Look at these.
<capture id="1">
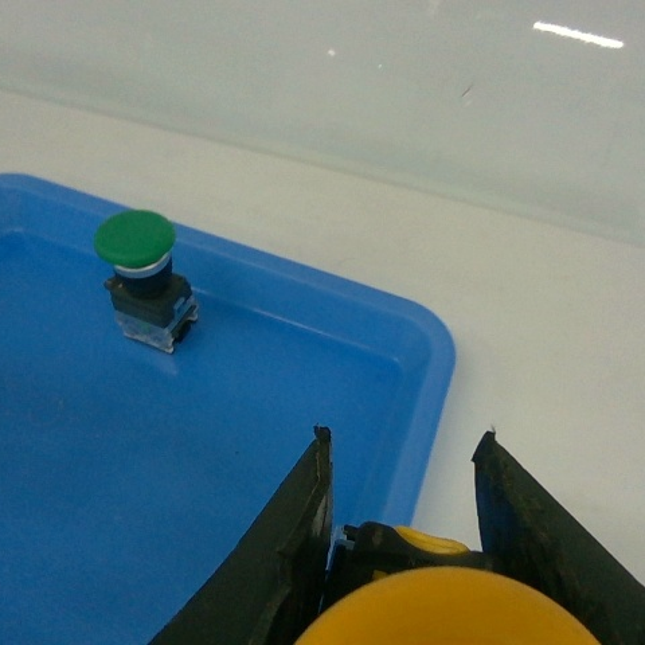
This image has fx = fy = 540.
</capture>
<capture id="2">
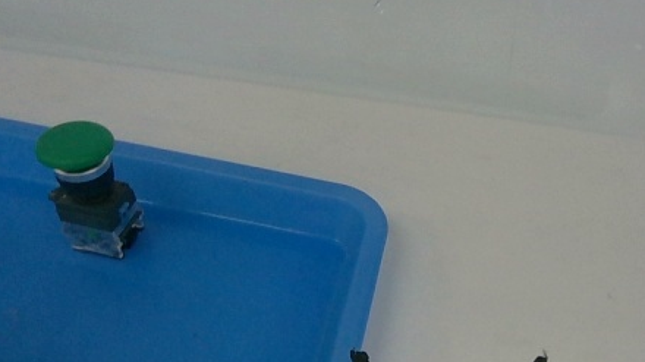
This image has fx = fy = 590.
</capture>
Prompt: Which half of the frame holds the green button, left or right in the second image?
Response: left

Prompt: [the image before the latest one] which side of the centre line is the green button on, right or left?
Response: left

